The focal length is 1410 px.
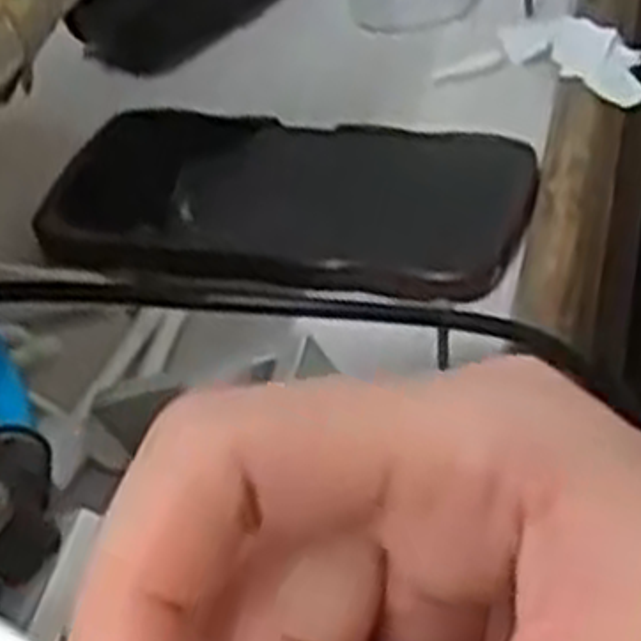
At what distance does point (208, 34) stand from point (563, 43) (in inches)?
6.23

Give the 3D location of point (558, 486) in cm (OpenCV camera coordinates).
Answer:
(3.0, 2.1, 17.4)

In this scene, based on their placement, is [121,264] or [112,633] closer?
[112,633]

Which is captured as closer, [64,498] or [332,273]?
[64,498]

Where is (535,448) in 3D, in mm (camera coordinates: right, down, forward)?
(27, 16, 173)

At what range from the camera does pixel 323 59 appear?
605 millimetres

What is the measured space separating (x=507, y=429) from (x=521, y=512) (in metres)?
0.011

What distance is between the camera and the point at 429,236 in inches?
18.21

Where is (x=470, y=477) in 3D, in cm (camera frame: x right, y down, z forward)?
(1.8, 1.9, 17.2)

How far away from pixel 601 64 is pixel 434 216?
0.114 metres

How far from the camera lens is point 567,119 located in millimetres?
516

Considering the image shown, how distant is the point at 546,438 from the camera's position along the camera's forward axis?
174 mm

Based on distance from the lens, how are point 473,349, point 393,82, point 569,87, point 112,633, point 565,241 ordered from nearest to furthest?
1. point 112,633
2. point 473,349
3. point 565,241
4. point 569,87
5. point 393,82

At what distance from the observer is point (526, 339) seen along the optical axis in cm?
41.1

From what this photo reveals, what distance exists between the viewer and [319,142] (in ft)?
1.690

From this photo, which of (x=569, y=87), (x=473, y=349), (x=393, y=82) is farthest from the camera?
(x=393, y=82)

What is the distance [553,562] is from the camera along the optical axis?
0.172 m

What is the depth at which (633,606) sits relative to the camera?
0.171 metres

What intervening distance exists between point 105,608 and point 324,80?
46.4cm

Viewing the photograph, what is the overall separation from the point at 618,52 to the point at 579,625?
40.6 cm

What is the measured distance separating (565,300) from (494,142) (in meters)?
0.084

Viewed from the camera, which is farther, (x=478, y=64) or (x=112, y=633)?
(x=478, y=64)

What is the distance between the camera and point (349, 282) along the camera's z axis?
1.526ft
